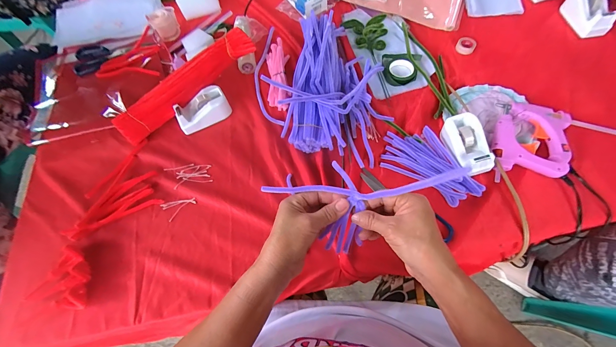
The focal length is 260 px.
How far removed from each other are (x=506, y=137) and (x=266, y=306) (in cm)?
47.7

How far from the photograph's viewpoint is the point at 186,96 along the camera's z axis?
0.509 m

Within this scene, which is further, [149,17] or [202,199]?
[149,17]

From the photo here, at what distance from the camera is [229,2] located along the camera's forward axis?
680 millimetres

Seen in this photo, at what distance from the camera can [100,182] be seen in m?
0.491

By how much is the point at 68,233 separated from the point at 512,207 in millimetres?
739

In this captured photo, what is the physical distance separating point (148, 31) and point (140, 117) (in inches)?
10.79

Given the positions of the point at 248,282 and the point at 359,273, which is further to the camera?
the point at 359,273

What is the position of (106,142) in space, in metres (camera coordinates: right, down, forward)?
(-0.401, -0.062, 0.525)

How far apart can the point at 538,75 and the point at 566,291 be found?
516mm

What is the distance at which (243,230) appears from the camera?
444 millimetres

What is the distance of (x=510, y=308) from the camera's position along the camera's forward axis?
0.838 metres

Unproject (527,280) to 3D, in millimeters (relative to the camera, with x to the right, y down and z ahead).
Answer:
(652, 318, 786)

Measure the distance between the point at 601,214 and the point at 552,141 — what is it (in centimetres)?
13.5

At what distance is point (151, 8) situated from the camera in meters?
0.658

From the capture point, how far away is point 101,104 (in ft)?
1.977

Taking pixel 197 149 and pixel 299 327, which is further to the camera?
pixel 197 149

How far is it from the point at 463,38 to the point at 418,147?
29.7cm

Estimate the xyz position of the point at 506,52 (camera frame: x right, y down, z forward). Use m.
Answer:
(0.416, -0.254, 0.555)

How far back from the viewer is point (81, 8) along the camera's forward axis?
2.207 ft

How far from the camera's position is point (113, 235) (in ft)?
1.510

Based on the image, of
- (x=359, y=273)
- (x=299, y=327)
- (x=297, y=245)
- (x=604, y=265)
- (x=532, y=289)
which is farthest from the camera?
(x=532, y=289)

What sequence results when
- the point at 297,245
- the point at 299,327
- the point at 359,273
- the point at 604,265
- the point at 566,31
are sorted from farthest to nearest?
the point at 566,31
the point at 604,265
the point at 359,273
the point at 299,327
the point at 297,245
